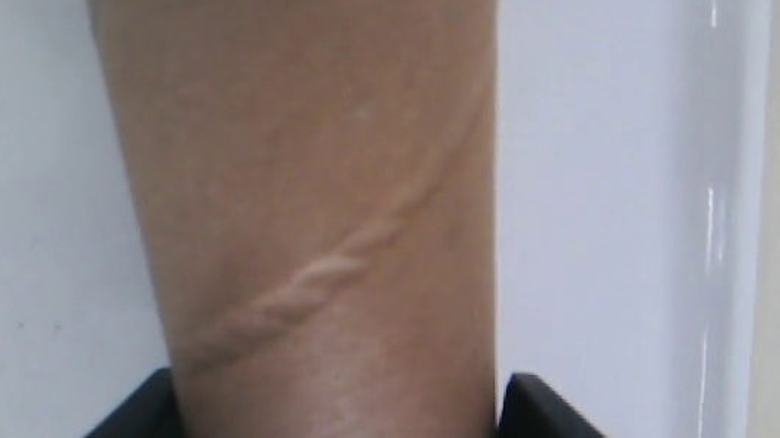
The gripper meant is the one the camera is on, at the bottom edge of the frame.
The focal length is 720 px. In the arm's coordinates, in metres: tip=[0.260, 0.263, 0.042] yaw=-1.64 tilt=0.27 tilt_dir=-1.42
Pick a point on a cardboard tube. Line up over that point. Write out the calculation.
Cardboard tube: pixel (299, 57)
Where the gripper would land: (347, 424)
Gap right in the image ≈ -0.014 m
Gap up in the image ≈ 0.061 m
Image right, in the arm's axes = (cos(yaw), sin(yaw)) = (cos(-1.64), sin(-1.64)) = (-0.069, -0.998)
Image up, in the arm's axes = (-sin(yaw), cos(yaw)) = (0.998, -0.069)
Move = gap right · image right + gap up · image up = -0.014 · (-0.069, -0.998) + 0.061 · (0.998, -0.069) = (0.062, 0.010) m
New position = tip + move = (0.260, 0.263) + (0.062, 0.010) = (0.322, 0.273) m
Distance to move = √(0.062² + 0.010²) = 0.063 m
Already lined up (within 0.02 m)? 0.063 ≥ 0.02, so no
